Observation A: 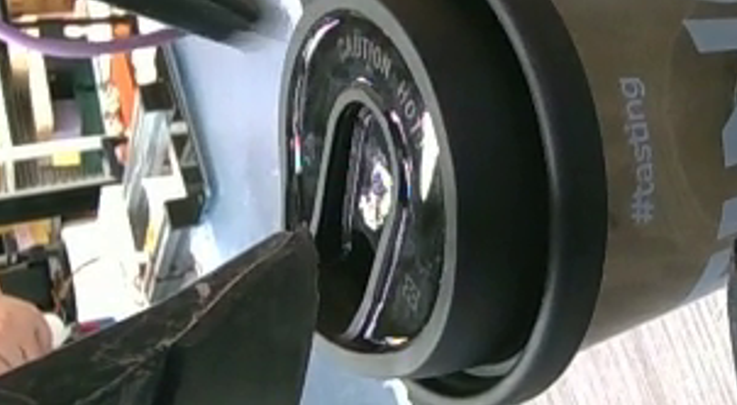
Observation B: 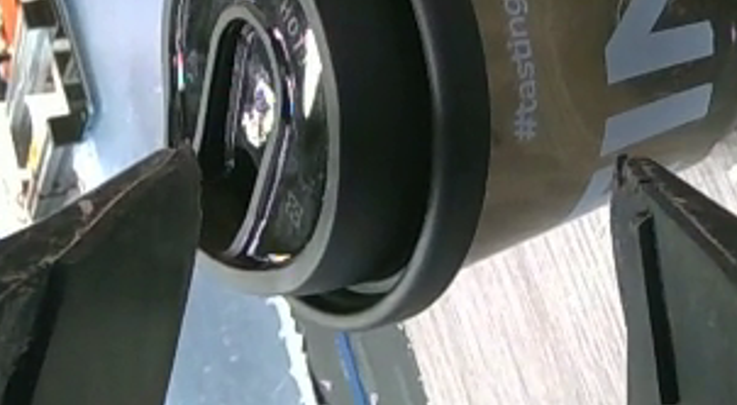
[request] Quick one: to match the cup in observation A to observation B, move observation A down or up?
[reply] up
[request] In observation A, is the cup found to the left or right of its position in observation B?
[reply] right
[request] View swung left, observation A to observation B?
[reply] no
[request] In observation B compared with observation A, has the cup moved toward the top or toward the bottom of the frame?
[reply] toward the top
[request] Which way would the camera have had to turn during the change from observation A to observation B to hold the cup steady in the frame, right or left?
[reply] left
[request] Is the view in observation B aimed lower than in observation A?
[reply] yes
